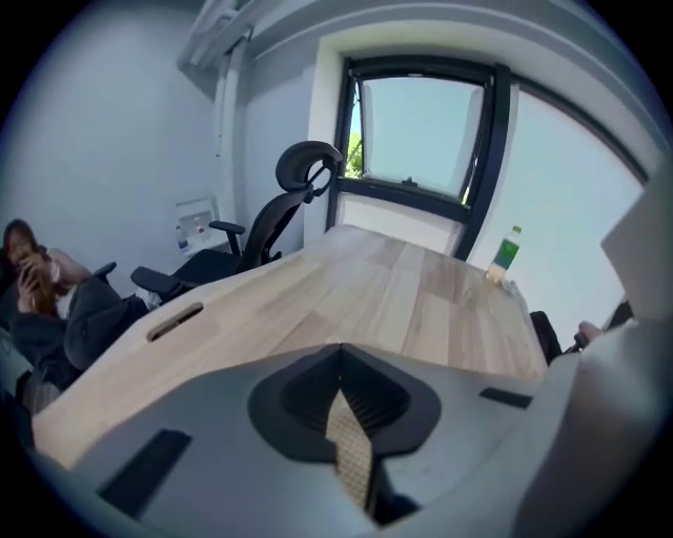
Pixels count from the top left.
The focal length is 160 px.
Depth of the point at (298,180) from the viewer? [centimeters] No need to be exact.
Roughly 41cm.
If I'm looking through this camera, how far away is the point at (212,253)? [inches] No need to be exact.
Roughly 34in.
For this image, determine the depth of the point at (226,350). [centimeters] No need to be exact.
Roughly 18cm.
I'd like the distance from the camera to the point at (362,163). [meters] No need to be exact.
Roughly 1.11m.
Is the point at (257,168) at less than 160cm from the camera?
Yes.
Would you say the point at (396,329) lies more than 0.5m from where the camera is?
No.
